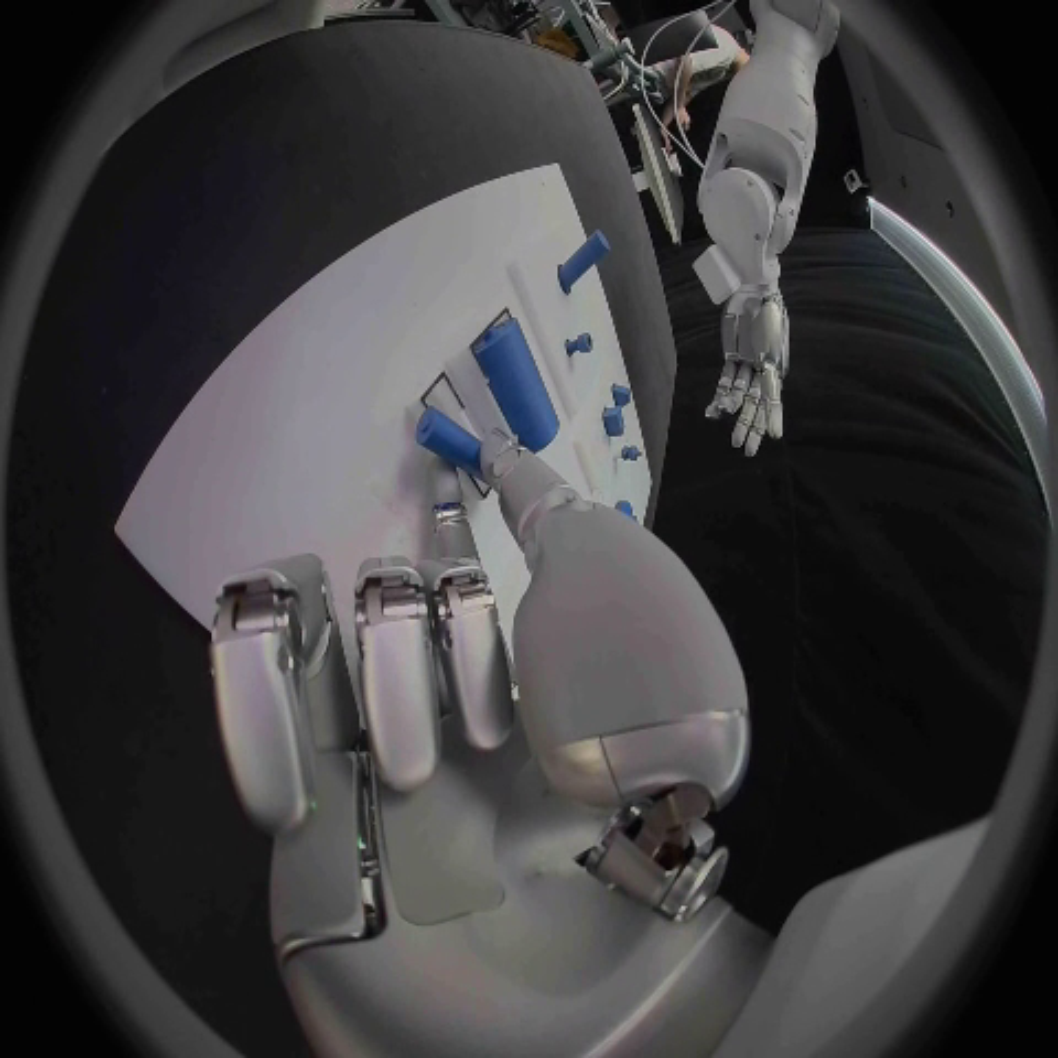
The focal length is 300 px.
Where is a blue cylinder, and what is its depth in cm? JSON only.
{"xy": [505, 358], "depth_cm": 14.1}
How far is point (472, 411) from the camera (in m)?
0.158
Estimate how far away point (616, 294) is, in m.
0.334
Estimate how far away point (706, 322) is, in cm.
120.8
